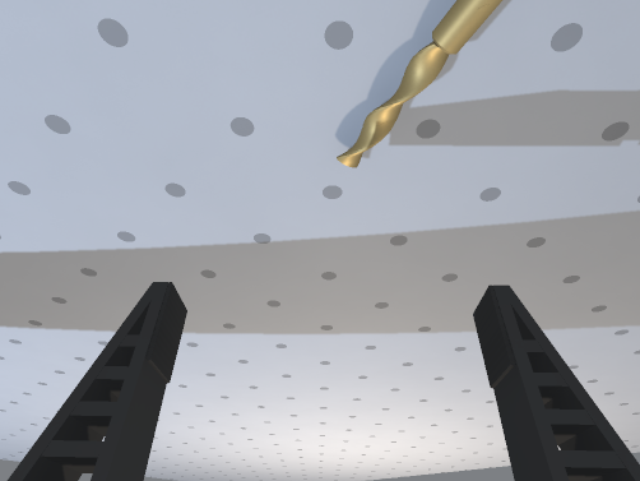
- what is distance between the surface at (463, 218) and the surface at (221, 272)
a) 0.078 metres b) 0.145 metres c) 0.042 metres d) 0.023 metres
- b) 0.145 metres
- dist the surface at (360, 14) to the surface at (29, 227)?
a) 0.043 metres b) 0.020 metres c) 0.203 metres d) 0.093 metres
- c) 0.203 metres
- What's the camera depth reading for the surface at (615, 133)?
a) 0.266 metres b) 0.166 metres c) 0.065 metres d) 0.104 metres
- b) 0.166 metres
- Tell which is farther away: the surface at (29, 227) or the surface at (598, 318).
a) the surface at (598, 318) b) the surface at (29, 227)
- a) the surface at (598, 318)
- Depth comparison between the surface at (360, 14) and the surface at (221, 272): which is farther?
a) the surface at (221, 272) b) the surface at (360, 14)
- a) the surface at (221, 272)
